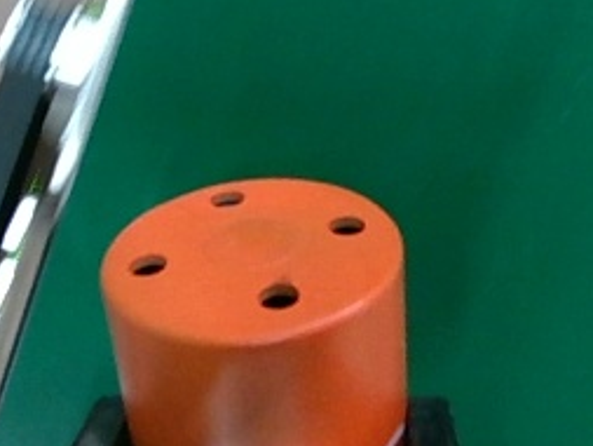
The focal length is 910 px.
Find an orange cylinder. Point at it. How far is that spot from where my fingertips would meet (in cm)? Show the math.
Where the fingertips would meet: at (273, 445), depth ≈ 16.4 cm
Orange cylinder: at (268, 409), depth ≈ 12.7 cm
Ahead = object depth − fingertip depth = 12.7 − 16.4 = -3.7 cm
Right of the fingertips ≈ 0.2 cm
Down from the fingertips ≈ -1.9 cm
Total distance = √(ahead² + right² + down²) = √((-3.7)² + 0.2² + (-1.9)²) = 4.2 cm
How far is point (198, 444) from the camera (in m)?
0.131
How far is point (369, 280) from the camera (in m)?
0.131
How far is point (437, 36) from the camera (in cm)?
20.1
